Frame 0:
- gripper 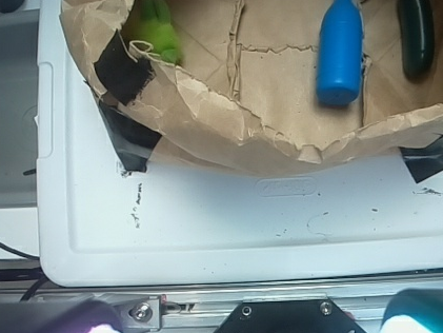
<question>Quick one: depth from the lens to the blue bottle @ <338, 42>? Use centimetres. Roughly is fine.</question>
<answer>26</answer>
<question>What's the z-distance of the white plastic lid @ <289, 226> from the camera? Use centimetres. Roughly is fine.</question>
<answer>27</answer>
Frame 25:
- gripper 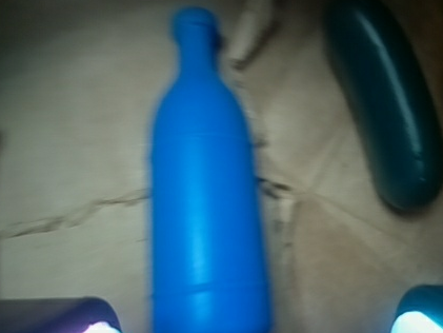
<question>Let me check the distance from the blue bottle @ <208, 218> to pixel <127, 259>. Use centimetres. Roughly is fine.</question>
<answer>4</answer>
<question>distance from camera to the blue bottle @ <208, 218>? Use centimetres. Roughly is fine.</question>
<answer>9</answer>
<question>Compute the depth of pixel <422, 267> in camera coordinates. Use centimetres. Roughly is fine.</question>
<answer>11</answer>
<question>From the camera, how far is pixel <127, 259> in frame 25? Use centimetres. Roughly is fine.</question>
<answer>12</answer>
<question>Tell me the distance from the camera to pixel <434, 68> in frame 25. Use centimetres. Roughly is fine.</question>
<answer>10</answer>
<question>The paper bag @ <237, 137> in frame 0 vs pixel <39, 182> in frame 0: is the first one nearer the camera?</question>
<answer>yes</answer>
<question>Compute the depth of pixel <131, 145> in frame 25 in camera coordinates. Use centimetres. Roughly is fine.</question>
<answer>13</answer>
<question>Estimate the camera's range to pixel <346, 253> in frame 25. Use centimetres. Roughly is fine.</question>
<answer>11</answer>
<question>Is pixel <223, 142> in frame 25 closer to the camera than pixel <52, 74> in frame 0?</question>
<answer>yes</answer>
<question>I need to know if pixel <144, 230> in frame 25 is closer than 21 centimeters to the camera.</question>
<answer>yes</answer>
